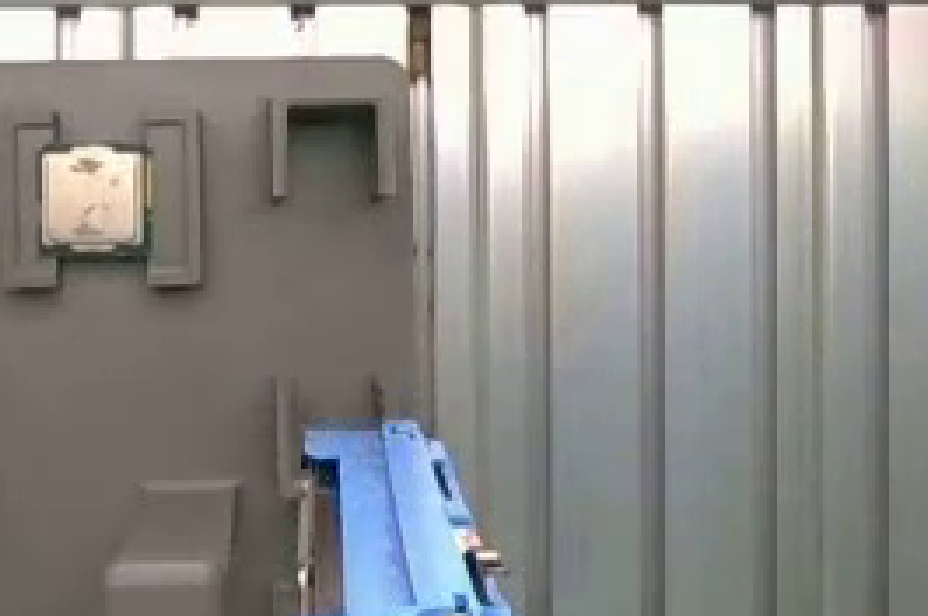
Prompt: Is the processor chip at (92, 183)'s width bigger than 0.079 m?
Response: No.

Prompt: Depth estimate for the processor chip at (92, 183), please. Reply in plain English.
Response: 0.450 m from the camera.

